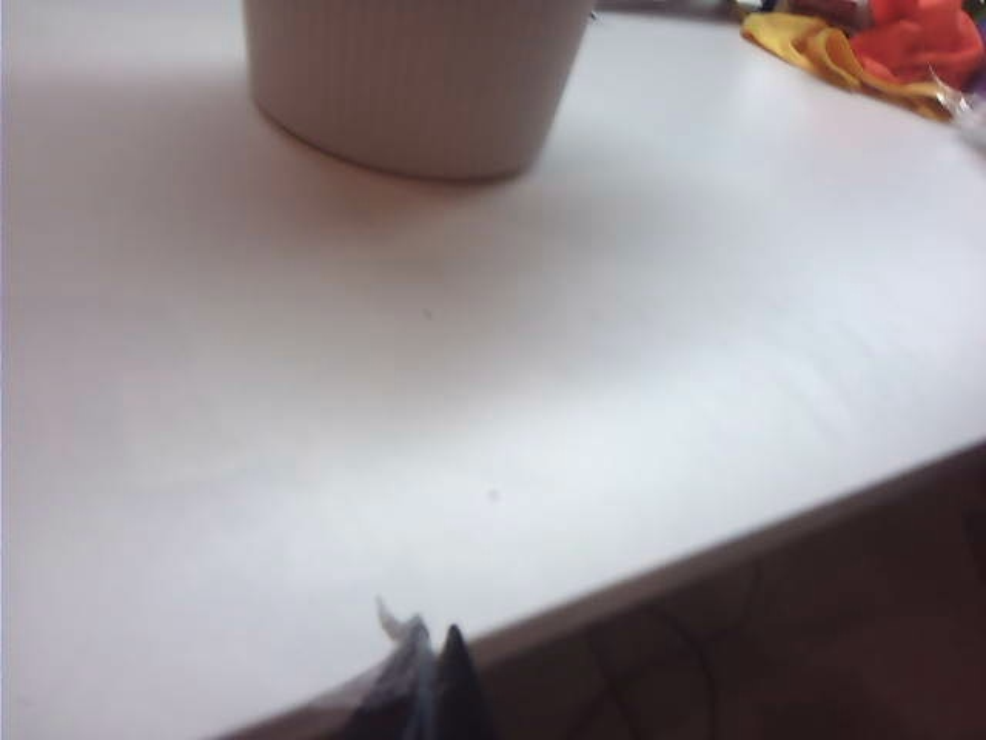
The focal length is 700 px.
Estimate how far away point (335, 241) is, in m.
0.341
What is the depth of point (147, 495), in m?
0.220
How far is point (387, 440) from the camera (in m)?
0.258
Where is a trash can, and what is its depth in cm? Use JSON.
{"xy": [412, 85], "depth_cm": 35.9}
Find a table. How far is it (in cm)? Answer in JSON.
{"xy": [461, 401], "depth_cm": 28.2}
